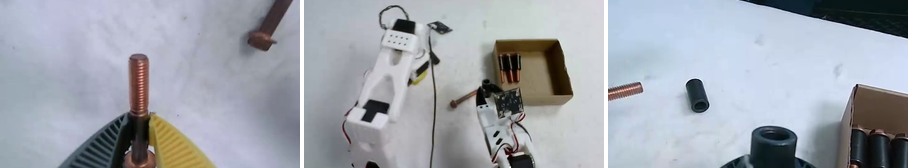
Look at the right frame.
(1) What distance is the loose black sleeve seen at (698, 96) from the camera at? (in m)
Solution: Maybe 0.271 m.
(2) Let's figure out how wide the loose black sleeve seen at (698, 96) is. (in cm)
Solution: The loose black sleeve seen at (698, 96): about 1.8 cm.
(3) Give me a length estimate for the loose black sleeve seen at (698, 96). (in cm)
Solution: 3.6 cm or so.
